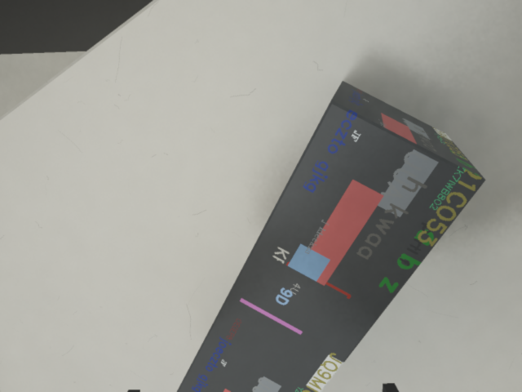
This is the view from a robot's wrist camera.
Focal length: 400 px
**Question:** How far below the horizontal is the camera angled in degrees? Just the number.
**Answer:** 65

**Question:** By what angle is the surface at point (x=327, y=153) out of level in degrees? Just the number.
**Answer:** 0

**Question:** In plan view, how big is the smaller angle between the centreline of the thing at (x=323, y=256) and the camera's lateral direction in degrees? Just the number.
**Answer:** 65

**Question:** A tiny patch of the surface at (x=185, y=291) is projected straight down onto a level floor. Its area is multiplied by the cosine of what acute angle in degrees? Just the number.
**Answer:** 0

